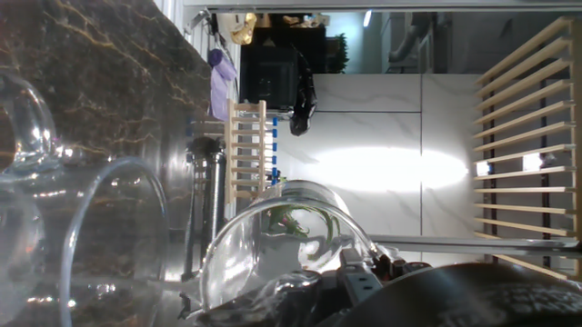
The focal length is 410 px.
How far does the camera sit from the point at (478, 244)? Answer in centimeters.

96.9 centimeters

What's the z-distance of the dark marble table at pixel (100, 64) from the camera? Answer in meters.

0.397 meters

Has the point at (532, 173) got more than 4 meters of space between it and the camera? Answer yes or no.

No

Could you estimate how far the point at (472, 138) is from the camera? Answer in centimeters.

399.0 centimeters

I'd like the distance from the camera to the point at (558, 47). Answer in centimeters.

289.2 centimeters

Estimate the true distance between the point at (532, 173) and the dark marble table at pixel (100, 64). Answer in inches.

131.1 inches

